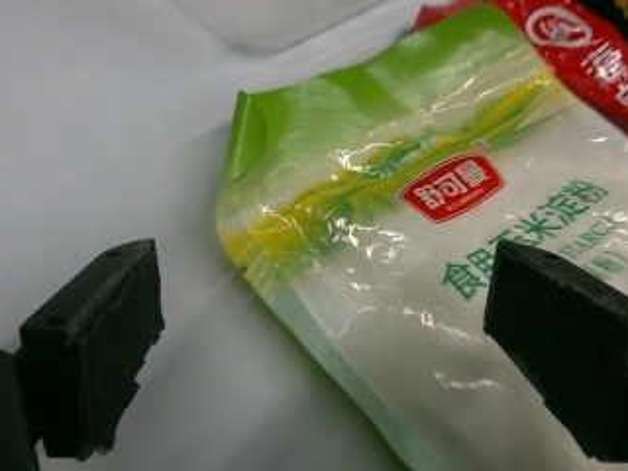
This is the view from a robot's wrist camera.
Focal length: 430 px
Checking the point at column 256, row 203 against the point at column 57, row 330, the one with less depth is the point at column 57, row 330.
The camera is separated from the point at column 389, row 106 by 15.9 centimetres.
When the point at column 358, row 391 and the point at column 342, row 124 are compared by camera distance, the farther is the point at column 342, row 124.
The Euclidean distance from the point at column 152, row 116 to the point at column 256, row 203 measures 6.2 centimetres.
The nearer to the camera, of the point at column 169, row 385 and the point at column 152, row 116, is the point at column 169, row 385.
